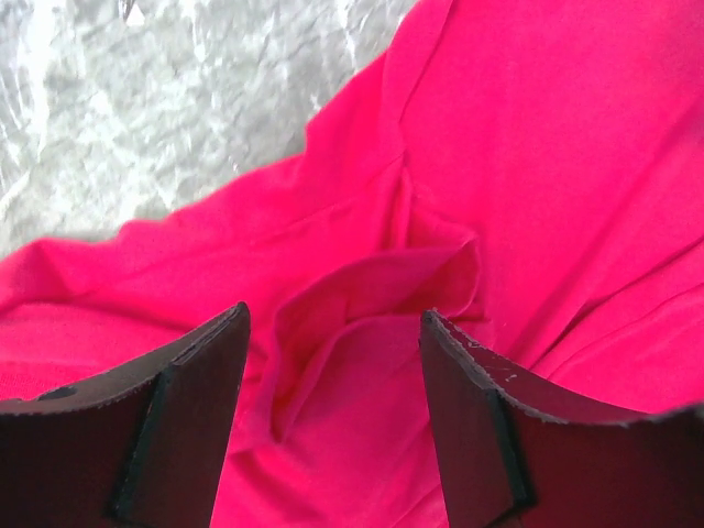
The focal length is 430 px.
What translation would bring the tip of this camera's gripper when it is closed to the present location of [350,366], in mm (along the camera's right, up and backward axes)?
(6, -28, -46)

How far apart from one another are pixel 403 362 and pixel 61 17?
0.233 meters

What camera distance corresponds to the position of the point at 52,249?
187mm

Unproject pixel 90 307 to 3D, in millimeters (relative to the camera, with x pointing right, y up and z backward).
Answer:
(-112, -17, -184)

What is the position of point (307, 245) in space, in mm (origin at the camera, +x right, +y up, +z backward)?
(-20, 10, -199)

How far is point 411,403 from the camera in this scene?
0.209 metres

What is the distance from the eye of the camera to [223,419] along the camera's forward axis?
0.404 ft

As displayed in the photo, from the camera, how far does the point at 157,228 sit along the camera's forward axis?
0.619ft

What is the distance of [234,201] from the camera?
19.9 centimetres

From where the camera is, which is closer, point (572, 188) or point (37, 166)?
point (37, 166)

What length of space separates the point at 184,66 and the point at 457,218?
15.7 centimetres

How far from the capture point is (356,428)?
0.678ft

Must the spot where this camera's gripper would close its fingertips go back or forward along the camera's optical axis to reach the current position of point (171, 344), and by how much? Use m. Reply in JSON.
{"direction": "back", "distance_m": 0.042}

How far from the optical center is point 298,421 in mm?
201

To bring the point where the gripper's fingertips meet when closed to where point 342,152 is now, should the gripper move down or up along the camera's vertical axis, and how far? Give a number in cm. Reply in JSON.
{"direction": "up", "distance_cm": 7.2}

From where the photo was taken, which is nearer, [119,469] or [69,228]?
[119,469]

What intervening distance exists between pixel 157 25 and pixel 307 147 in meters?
0.101

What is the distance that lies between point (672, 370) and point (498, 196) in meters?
0.138

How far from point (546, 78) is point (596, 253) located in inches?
3.92

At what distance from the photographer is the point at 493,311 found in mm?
219

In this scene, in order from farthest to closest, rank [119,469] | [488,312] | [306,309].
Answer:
[488,312]
[306,309]
[119,469]

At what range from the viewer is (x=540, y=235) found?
8.94 inches

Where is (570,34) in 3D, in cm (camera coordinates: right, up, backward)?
(12.3, 13.0, -23.8)

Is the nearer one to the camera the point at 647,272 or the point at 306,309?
the point at 306,309

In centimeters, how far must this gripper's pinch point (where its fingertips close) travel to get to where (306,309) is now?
4.3

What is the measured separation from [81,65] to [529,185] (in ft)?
0.766

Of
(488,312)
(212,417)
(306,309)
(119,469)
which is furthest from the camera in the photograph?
(488,312)
